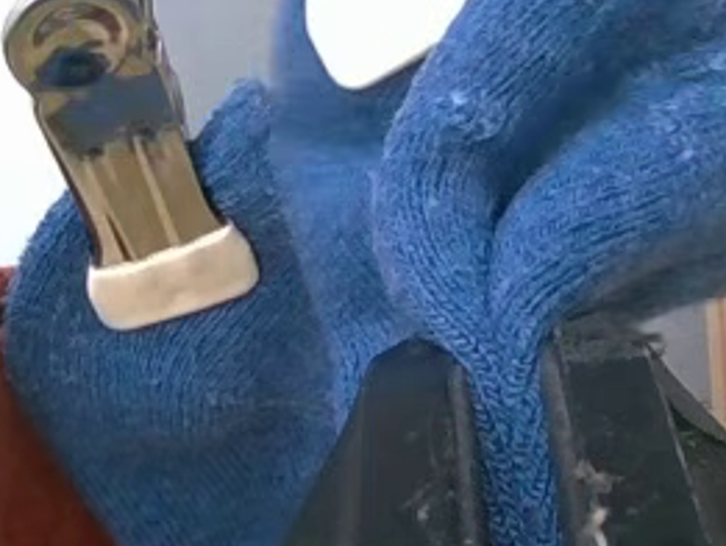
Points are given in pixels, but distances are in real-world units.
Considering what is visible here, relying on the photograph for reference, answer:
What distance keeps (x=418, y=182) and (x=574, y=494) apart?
0.03m

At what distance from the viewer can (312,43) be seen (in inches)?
4.57

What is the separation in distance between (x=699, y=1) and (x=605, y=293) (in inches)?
1.04

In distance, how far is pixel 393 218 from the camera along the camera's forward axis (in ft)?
0.31

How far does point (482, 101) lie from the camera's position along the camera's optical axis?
0.09m

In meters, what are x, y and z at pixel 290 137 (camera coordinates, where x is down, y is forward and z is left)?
(-0.015, 0.120, 0.008)

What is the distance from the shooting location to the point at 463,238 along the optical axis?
3.60 inches

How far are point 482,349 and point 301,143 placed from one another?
0.04m

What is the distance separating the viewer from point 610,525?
68mm

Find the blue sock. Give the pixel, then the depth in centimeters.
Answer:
(593, 160), 9.0 centimeters

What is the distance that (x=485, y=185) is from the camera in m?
0.09

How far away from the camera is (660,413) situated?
7.7 centimetres

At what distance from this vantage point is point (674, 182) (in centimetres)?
8.8

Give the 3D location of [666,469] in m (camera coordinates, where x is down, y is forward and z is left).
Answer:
(0.013, 0.071, -0.020)

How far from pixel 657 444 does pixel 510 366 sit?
0.02 meters
